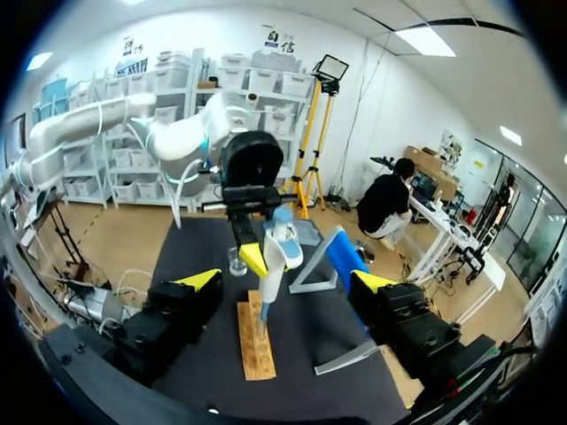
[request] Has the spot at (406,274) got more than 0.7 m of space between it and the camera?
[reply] Yes
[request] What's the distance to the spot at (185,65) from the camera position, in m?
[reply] Approximately 1.308 m
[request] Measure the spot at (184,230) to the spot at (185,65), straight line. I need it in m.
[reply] Approximately 1.779 m
